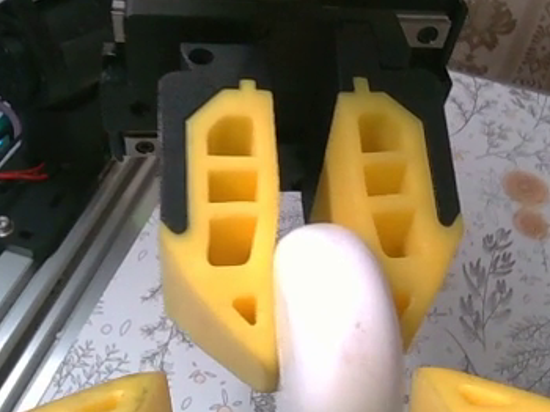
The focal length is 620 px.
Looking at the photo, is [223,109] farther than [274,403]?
No

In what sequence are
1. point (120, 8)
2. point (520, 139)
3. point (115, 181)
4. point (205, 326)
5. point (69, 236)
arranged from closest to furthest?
point (205, 326) → point (120, 8) → point (69, 236) → point (115, 181) → point (520, 139)

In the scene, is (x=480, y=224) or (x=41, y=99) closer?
(x=41, y=99)

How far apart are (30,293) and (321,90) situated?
308 millimetres

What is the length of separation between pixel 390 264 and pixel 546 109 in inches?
20.48

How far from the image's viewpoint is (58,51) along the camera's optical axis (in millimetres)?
364

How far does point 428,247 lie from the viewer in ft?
0.440

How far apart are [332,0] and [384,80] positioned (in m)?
0.035

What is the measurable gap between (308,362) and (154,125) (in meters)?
0.097

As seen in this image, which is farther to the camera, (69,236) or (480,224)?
(480,224)

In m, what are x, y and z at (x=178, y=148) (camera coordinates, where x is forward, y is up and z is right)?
(0.133, 0.013, -0.021)

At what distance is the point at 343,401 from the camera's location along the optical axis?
4.08 inches

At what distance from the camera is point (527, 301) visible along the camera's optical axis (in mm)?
430

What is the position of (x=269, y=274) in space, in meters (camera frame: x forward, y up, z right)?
(0.127, -0.014, -0.001)

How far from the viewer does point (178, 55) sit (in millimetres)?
157

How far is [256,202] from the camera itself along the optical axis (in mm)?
132

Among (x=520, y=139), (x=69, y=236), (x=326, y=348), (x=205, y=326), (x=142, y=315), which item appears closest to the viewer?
(x=326, y=348)

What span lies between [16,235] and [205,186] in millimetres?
332

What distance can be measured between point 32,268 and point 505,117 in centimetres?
42.6

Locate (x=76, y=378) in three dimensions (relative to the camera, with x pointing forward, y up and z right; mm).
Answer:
(364, -100, -115)

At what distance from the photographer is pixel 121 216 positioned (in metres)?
0.450

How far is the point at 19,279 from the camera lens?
1.338 feet

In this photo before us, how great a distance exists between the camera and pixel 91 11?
372 millimetres
